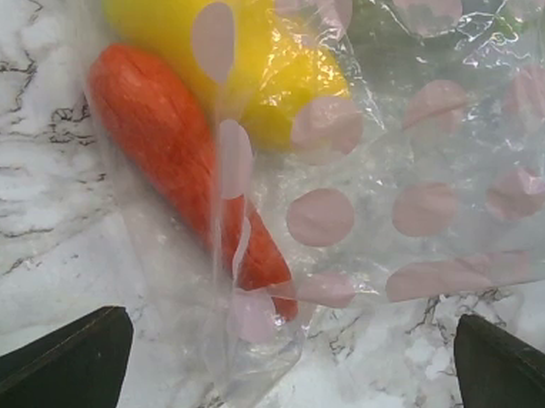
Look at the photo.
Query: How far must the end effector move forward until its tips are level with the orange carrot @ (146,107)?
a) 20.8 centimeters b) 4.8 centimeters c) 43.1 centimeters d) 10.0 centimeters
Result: d
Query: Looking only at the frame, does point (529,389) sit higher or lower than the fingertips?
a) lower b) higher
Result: a
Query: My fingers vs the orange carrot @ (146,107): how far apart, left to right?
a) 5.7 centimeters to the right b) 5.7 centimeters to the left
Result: b
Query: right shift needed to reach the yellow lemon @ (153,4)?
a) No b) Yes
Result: a
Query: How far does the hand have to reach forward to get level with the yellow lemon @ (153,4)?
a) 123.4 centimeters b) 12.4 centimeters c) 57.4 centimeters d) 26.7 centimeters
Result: b
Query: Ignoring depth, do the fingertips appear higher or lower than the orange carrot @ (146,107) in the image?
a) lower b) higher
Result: a
